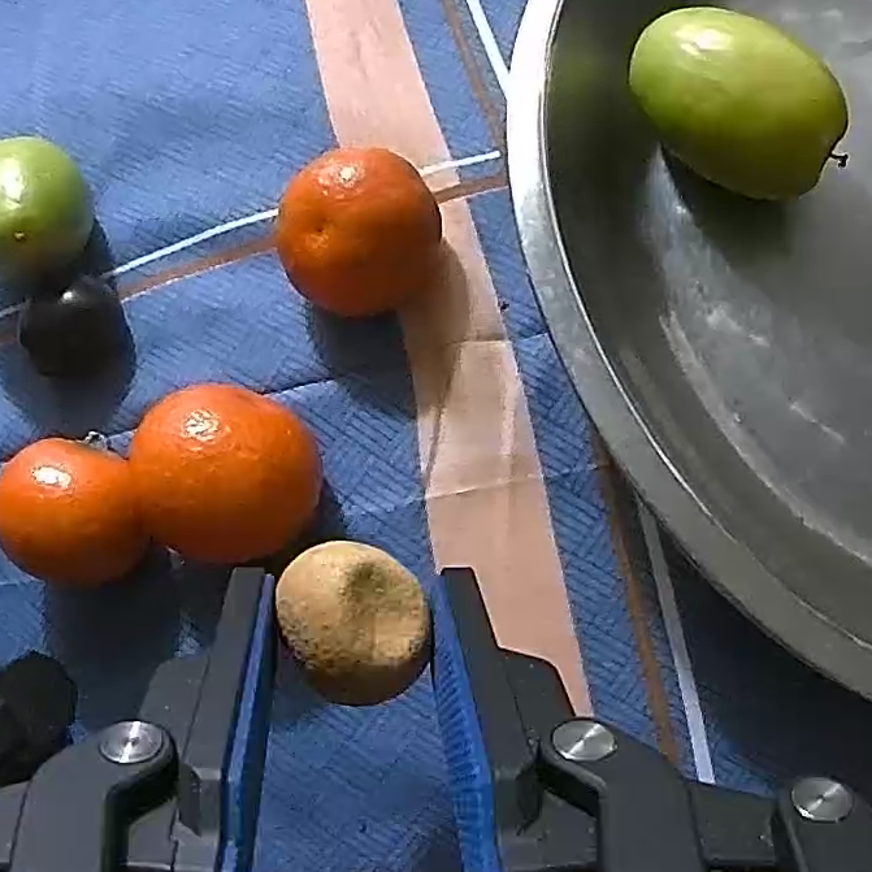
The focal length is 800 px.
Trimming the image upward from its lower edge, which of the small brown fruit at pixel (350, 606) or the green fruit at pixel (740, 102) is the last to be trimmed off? The green fruit
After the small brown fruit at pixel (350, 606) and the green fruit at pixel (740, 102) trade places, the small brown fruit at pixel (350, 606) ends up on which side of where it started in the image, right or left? Right
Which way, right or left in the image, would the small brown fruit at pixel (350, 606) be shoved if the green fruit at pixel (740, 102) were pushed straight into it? Left
